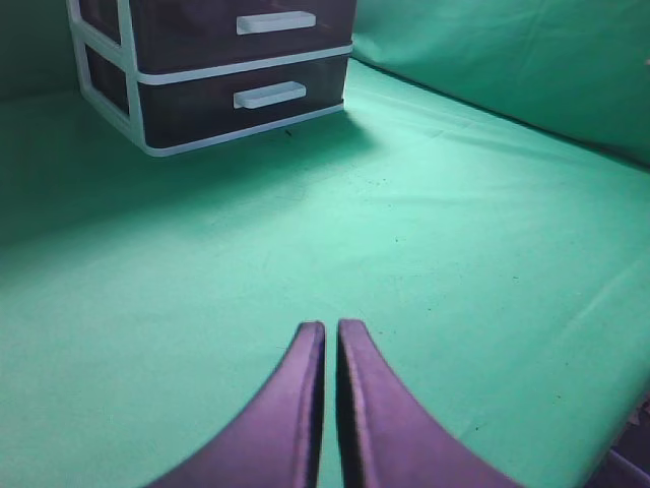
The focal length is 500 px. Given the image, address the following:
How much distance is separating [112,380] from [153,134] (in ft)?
1.13

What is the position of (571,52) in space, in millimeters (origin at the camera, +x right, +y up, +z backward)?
(370, 263, -757)

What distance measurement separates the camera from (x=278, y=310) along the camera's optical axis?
1.451 ft

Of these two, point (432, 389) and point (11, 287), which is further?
point (11, 287)

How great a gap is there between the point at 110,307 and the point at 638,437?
428 mm

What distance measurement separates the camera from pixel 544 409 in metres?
0.39

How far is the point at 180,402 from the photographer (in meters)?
0.36

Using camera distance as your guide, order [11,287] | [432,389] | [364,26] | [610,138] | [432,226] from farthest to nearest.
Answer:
[364,26] → [610,138] → [432,226] → [11,287] → [432,389]

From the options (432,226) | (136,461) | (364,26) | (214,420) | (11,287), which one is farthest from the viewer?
(364,26)

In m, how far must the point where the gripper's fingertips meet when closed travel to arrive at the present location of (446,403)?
0.30

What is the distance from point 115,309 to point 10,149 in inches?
12.27

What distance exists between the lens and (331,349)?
0.10m

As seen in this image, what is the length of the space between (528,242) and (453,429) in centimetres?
28.1

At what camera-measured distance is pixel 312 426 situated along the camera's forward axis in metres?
0.08

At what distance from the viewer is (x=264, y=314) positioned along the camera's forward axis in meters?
0.44

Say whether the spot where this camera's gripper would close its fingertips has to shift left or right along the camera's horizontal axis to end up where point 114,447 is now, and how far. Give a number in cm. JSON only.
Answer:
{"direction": "left", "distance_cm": 14.0}

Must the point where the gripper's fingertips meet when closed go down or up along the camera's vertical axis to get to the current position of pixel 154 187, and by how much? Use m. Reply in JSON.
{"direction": "up", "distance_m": 0.078}

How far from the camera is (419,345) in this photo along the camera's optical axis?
1.401 ft

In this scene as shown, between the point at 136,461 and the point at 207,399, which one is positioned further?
the point at 207,399

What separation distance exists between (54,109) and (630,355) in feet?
2.45

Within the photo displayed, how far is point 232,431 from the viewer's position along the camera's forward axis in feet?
0.24

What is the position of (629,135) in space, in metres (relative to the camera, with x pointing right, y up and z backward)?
(0.453, 0.136, -0.750)

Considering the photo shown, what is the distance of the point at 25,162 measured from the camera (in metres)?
0.59

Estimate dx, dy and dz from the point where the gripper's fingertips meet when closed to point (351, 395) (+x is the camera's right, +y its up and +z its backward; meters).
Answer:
(0.002, 0.003, 0.035)

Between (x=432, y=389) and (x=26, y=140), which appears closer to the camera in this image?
(x=432, y=389)

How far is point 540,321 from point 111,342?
1.229 feet

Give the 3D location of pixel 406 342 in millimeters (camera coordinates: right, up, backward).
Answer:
(70, -98, -429)
